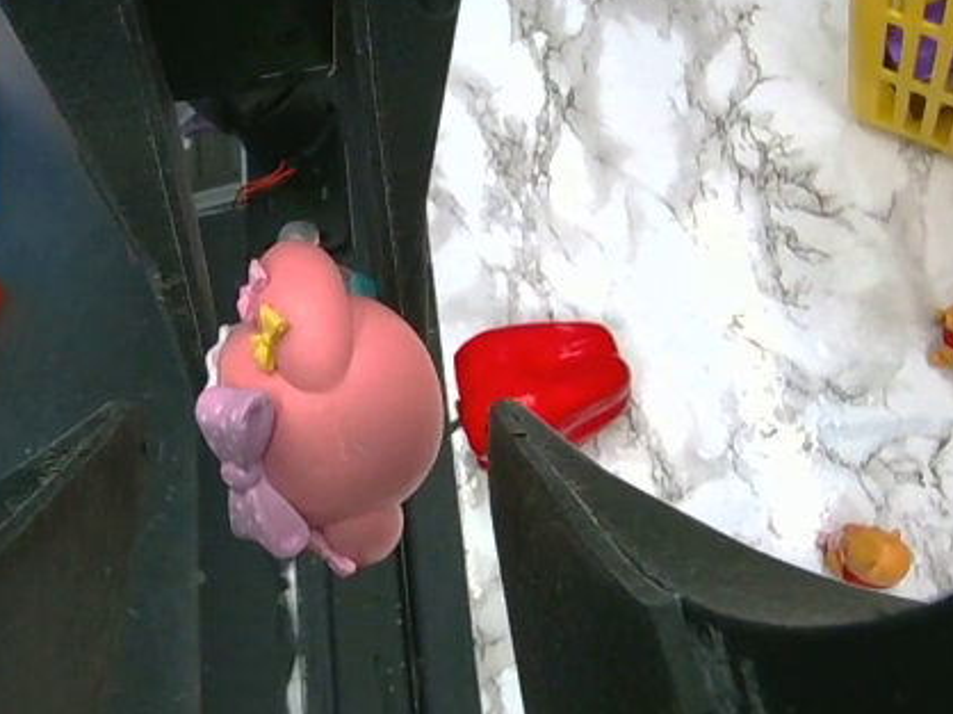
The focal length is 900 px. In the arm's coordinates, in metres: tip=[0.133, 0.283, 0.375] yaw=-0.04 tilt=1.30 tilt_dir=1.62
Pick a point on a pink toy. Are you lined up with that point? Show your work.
Pink toy: at (322, 409)
Where the gripper would land if it went straight down: (313, 419)
Offset right in the picture ~ 0.005 m
Offset up in the picture ~ -0.002 m
Picture right, in the arm's axes = (cos(yaw), sin(yaw)) = (cos(-0.04), sin(-0.04)) = (0.999, -0.040)
Picture up, in the arm's axes = (-sin(yaw), cos(yaw)) = (0.040, 0.999)
Move = offset right * picture right + offset up * picture up = 0.005 * (0.999, -0.040) + (-0.002) * (0.040, 0.999) = (0.005, -0.002) m
Target = tip + move = (0.133, 0.283) + (0.005, -0.002) = (0.138, 0.281) m
Distance to move = sqrt(0.005**2 + (-0.002)**2) = 0.005 m
Lined up (within 0.02 m)? 0.005 < 0.02, so yes
